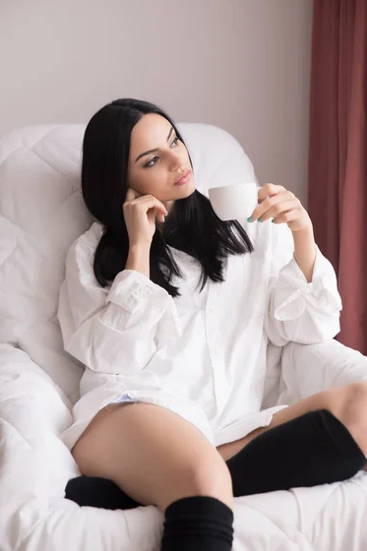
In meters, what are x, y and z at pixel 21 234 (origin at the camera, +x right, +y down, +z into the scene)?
(-0.39, -0.10, 1.70)

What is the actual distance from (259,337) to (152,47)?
1.16 metres

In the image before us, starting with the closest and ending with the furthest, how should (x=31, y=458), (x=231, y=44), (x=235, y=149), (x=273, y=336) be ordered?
(x=31, y=458) < (x=273, y=336) < (x=235, y=149) < (x=231, y=44)

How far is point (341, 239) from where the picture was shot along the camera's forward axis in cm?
203

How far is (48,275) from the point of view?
166 cm

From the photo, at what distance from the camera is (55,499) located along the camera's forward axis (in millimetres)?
1097

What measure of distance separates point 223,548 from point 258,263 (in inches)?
32.7

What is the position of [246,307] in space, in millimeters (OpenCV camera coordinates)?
(147, 75, 1644)

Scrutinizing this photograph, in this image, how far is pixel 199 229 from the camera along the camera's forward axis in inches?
66.6

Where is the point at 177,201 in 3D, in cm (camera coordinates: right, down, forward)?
(-1, -18, 170)

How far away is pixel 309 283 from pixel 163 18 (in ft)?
3.87

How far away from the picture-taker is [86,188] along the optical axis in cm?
166

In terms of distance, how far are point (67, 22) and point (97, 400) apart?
1.40 m

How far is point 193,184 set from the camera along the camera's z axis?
1560mm

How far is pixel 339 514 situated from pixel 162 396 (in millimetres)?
433

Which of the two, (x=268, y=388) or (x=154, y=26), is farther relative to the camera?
(x=154, y=26)

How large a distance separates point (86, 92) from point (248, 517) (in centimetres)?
162

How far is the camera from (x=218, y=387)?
152 cm

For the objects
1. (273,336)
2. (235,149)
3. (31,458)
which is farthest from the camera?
(235,149)

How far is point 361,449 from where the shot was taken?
1.17 m

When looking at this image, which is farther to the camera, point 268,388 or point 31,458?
point 268,388

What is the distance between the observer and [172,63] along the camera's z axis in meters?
2.33

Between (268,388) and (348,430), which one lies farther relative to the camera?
(268,388)
